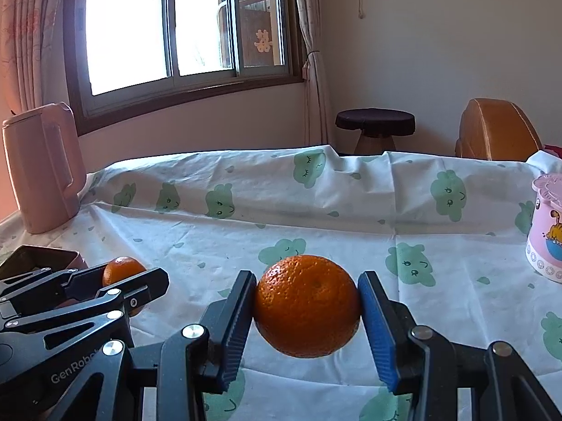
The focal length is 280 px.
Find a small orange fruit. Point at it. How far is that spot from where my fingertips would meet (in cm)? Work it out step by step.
Where the fingertips would meet: pixel (307, 282), depth ≈ 12.9 cm
Small orange fruit: pixel (305, 304), depth ≈ 9.9 cm
Forward = object depth − fingertip depth = 9.9 − 12.9 = -3.0 cm
Right of the fingertips ≈ -0.1 cm
Down from the fingertips ≈ 0.0 cm
Total distance = √(forward² + right² + down²) = √((-3.0)² + (-0.1)² + 0.0²) = 3.0 cm
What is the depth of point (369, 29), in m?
2.010
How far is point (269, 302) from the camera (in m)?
0.102
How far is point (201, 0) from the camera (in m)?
1.316
